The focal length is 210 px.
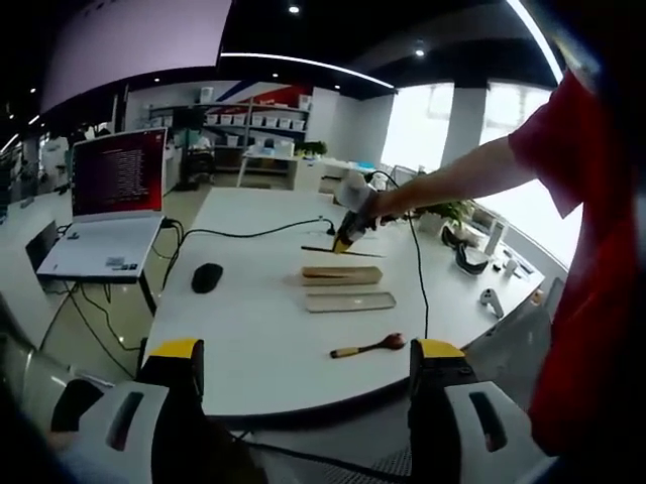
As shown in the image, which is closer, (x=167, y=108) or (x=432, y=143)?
(x=432, y=143)

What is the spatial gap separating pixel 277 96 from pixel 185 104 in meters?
2.669

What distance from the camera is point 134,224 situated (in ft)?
1.344

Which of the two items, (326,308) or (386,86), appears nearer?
(326,308)

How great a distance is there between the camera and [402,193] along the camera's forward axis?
39.5 cm

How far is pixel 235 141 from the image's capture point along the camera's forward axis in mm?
5064

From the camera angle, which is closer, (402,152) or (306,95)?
(402,152)

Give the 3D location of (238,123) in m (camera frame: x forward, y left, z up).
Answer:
(4.875, 2.068, 3.277)

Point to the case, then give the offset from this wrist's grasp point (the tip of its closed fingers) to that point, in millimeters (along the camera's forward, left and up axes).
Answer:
[342, 273], offset (460, -80, -32)

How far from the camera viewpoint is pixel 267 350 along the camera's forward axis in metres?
0.351

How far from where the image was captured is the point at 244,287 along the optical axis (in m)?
0.489

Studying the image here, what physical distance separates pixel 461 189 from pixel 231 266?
1.861ft

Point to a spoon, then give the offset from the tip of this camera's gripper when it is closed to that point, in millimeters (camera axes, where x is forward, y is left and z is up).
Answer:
(369, 346), offset (264, -115, -158)

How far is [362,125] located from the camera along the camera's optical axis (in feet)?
17.175

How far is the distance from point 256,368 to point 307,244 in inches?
18.70

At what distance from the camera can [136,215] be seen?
1.408 feet

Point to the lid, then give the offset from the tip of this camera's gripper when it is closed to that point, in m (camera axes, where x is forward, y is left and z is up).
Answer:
(350,300), offset (0.387, -0.092, -0.091)

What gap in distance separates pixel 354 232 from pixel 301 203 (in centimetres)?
69.6

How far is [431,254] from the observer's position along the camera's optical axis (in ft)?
2.753

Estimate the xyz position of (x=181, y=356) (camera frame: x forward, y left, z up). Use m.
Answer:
(0.074, 0.062, -0.052)
